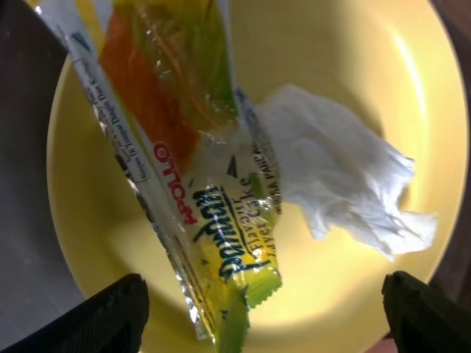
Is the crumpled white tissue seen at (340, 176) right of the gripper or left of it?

Confirmed: right.

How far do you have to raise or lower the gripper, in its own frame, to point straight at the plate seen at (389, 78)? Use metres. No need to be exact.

The up/down offset of the plate seen at (389, 78) from the tool axis, in the end effector's frame, is 0.05 m up.

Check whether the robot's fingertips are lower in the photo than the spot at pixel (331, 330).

No.

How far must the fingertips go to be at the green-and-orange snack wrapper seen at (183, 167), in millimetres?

About 45 mm straight-line.

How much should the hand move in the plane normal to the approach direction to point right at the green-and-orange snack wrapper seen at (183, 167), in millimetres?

The gripper should go 24 mm left and 31 mm up.

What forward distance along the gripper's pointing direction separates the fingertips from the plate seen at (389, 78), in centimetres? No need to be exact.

Close to 9 cm.

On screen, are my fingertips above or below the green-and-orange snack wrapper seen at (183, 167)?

In the photo, the fingertips are below the green-and-orange snack wrapper seen at (183, 167).

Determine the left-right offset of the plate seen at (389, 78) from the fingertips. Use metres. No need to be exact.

0.06 m right.

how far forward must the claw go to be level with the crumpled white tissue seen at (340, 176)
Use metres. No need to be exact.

I'd say 0.05 m.

